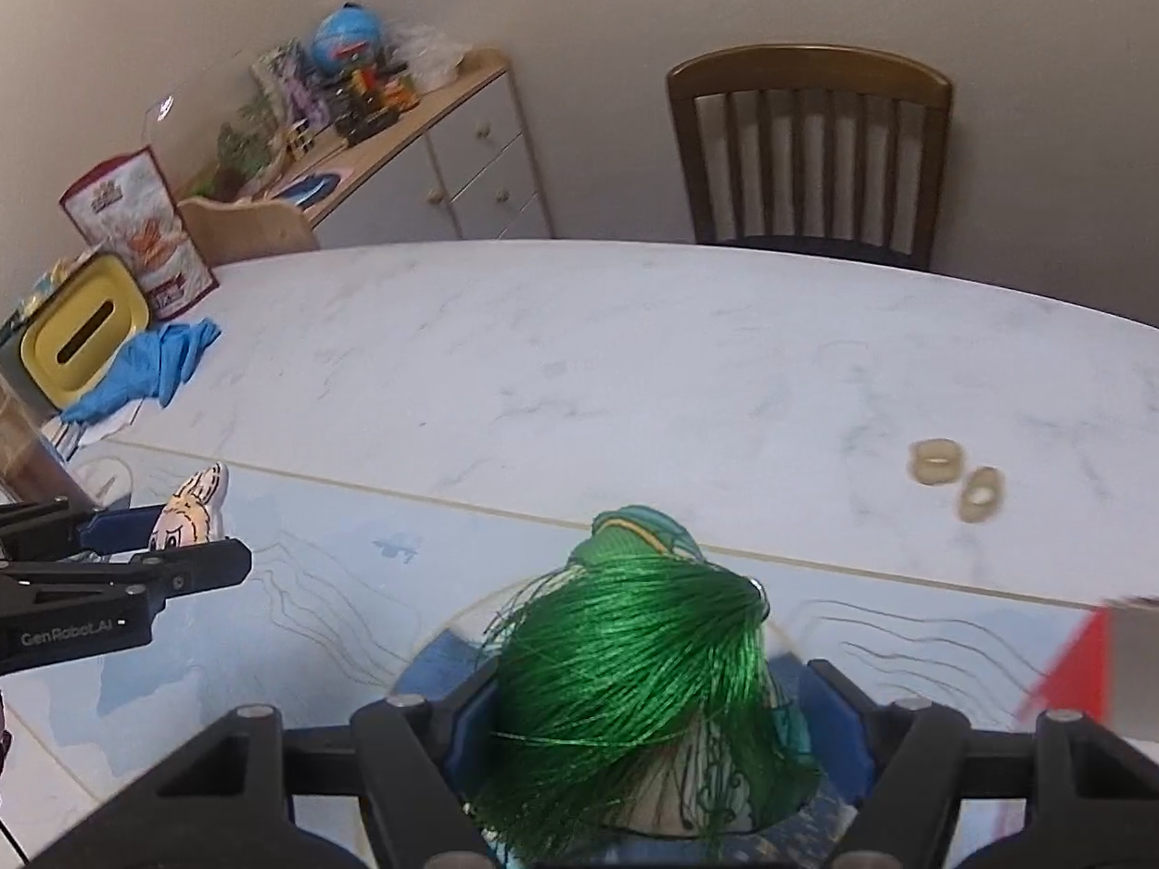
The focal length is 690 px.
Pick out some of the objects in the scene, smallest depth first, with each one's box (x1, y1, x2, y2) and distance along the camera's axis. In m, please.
- beige tape roll: [958, 466, 1005, 523]; 0.374 m
- beige tape roll: [909, 438, 964, 485]; 0.382 m
- red white snack bag: [60, 148, 217, 321]; 0.573 m
- blue cloth: [59, 319, 221, 424]; 0.575 m
- wooden chair: [179, 197, 319, 267]; 0.726 m
- blue globe: [310, 5, 382, 78]; 0.922 m
- white wooden cabinet: [298, 49, 552, 248]; 0.995 m
- wooden chair: [667, 44, 952, 270]; 1.015 m

